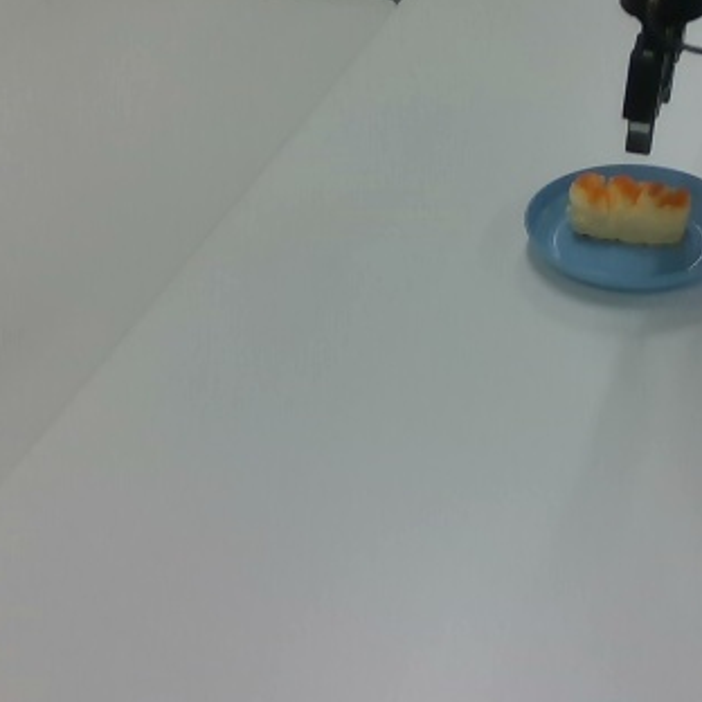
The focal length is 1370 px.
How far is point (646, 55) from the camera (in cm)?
110.2
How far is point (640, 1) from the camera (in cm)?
110.9
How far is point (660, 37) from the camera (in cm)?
111.7
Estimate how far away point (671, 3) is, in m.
1.098
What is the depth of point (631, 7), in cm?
111.9
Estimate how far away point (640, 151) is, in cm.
116.9
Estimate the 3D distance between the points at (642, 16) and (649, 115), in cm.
8.0
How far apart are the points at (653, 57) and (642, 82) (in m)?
0.023
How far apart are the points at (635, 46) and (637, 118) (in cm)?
6.5
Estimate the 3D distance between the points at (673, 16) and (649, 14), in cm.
2.0
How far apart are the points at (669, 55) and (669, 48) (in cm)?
0.6
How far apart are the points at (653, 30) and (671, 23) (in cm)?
1.5
